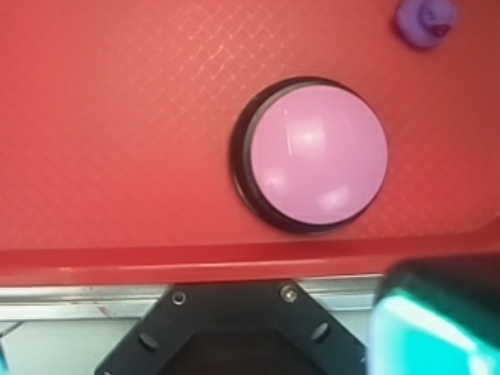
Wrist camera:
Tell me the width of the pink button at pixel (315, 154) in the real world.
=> Approximately 7.1 centimetres.
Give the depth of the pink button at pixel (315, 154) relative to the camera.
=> Approximately 25.2 centimetres.
